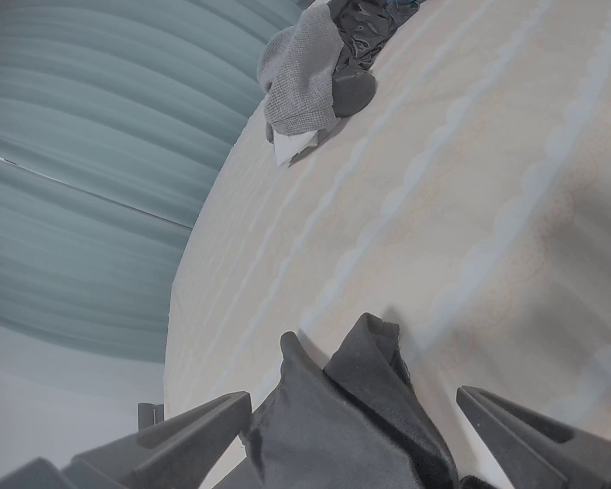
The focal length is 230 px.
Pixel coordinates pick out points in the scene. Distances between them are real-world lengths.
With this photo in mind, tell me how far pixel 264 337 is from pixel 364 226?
155 millimetres

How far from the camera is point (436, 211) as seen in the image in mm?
124

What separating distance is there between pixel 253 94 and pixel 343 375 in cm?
154.5

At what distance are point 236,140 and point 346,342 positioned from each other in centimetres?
149.8

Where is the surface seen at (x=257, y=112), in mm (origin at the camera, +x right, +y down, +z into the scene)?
(-225, -580, 955)

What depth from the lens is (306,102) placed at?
9.08 inches

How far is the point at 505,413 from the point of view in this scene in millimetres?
42

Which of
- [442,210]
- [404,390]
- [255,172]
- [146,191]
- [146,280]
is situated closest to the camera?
[404,390]

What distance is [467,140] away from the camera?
0.122 metres

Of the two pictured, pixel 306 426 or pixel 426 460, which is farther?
pixel 306 426

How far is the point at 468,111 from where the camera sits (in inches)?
4.98

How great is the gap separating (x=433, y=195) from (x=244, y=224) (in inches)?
13.46

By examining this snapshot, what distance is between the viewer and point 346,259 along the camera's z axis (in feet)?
0.560

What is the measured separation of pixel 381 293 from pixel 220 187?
935 mm

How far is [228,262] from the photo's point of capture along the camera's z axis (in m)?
0.425

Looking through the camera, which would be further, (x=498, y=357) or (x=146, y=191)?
(x=146, y=191)

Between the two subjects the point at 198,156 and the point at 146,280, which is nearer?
the point at 198,156

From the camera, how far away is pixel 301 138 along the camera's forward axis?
0.271 metres

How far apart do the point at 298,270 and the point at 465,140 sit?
0.580ft

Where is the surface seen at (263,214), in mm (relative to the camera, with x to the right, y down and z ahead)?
(-64, -46, 348)

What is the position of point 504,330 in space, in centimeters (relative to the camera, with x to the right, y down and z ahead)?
(8.9, 3.7, 7.2)

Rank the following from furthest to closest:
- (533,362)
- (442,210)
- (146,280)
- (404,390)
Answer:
(146,280), (442,210), (404,390), (533,362)

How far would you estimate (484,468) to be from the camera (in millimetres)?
50
